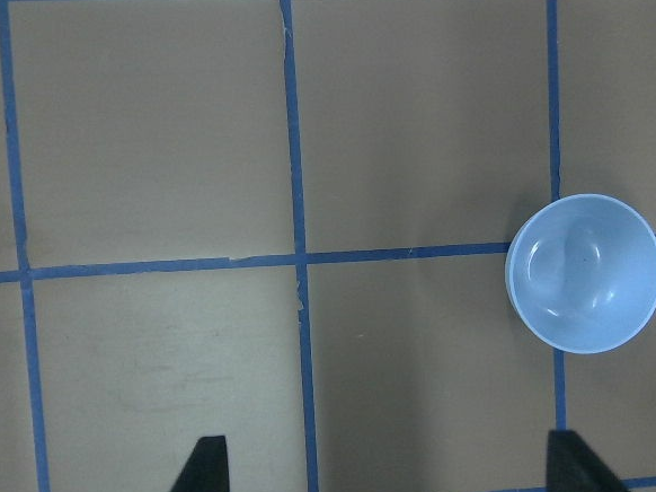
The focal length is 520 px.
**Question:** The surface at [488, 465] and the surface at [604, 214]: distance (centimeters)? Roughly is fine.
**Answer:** 26 cm.

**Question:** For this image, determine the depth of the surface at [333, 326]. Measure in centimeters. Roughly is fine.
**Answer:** 48 cm.

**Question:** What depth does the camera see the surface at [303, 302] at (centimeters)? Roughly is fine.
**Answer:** 47 cm.

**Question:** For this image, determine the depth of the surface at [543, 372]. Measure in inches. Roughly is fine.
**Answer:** 19 in.

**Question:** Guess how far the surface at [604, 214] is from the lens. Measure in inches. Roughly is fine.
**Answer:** 18 in.

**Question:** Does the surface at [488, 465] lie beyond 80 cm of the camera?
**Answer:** No.

